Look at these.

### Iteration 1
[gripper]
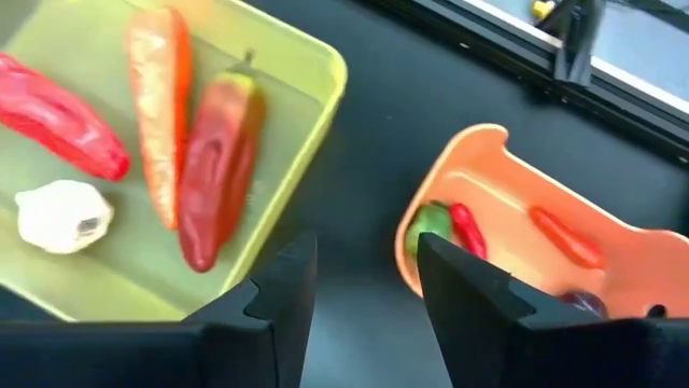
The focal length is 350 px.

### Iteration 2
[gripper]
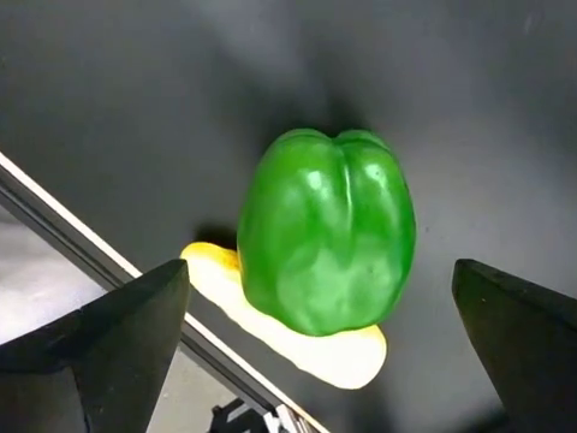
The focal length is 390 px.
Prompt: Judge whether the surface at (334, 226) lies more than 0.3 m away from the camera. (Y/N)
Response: N

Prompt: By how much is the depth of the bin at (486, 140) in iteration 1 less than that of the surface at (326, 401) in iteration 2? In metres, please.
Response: 0.062 m

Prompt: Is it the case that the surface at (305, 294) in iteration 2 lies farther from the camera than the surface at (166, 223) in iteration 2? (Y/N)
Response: N

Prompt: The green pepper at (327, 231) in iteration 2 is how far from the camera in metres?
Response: 0.139 m

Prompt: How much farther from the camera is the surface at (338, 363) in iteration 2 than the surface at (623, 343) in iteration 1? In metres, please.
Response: 0.164 m

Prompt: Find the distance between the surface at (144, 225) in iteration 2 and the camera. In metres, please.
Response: 0.220 m

